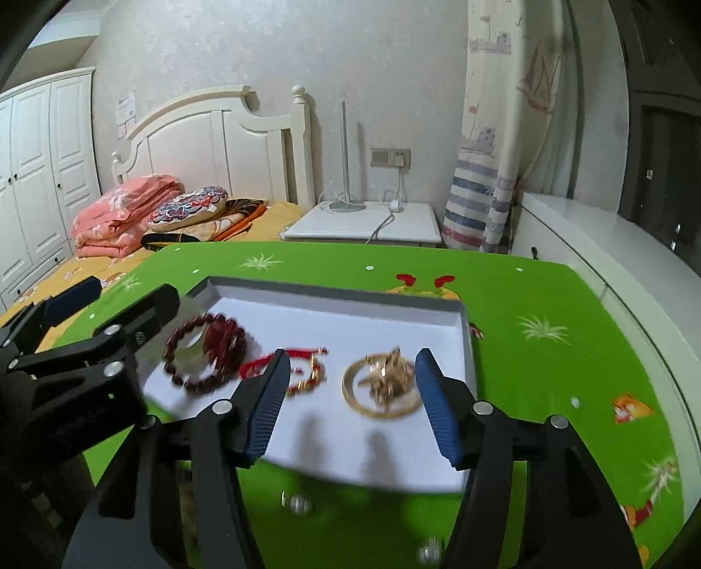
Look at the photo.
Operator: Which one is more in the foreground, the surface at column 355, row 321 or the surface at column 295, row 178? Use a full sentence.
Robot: Checking the surface at column 355, row 321 against the surface at column 295, row 178, the one with less depth is the surface at column 355, row 321.
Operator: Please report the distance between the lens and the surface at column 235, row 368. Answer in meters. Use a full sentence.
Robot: Seen from the camera, the surface at column 235, row 368 lies at a depth of 0.208 m.
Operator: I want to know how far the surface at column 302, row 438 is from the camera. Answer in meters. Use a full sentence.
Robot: As far as I can tell, the surface at column 302, row 438 is 0.162 m from the camera.
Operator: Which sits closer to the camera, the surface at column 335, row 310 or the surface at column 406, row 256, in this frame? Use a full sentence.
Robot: Weighing the surface at column 335, row 310 against the surface at column 406, row 256 for camera distance, the nearer is the surface at column 335, row 310.
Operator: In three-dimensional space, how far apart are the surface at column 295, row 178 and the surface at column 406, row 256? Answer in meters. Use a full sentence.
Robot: Measured point to point, the surface at column 295, row 178 and the surface at column 406, row 256 are 0.944 m apart.
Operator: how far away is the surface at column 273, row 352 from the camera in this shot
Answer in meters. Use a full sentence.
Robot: The surface at column 273, row 352 sits 0.232 m from the camera.
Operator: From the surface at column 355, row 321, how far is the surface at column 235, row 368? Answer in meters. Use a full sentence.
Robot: The segment joining the surface at column 355, row 321 and the surface at column 235, row 368 has a length of 0.122 m.
